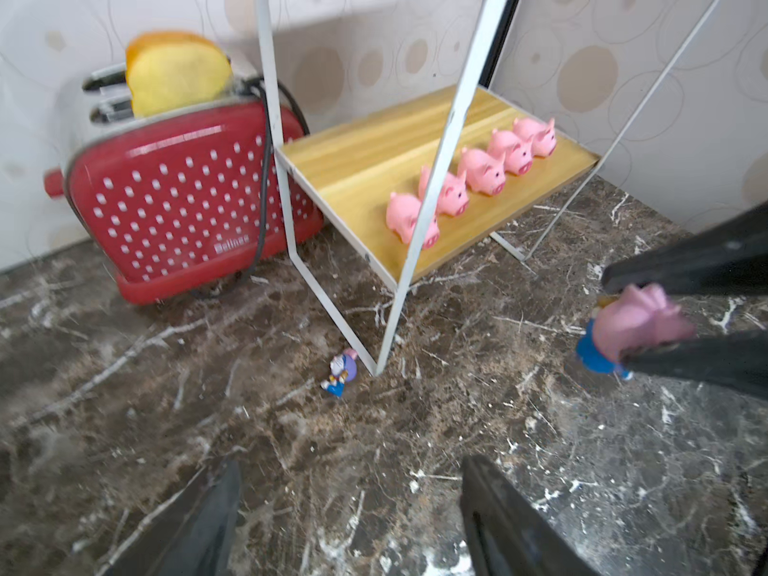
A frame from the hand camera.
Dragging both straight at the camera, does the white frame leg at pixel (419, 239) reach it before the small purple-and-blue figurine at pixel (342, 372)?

Yes.

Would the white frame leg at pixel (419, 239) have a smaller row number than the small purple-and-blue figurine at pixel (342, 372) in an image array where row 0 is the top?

Yes.

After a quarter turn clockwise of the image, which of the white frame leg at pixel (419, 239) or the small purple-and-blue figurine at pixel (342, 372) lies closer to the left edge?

The small purple-and-blue figurine.

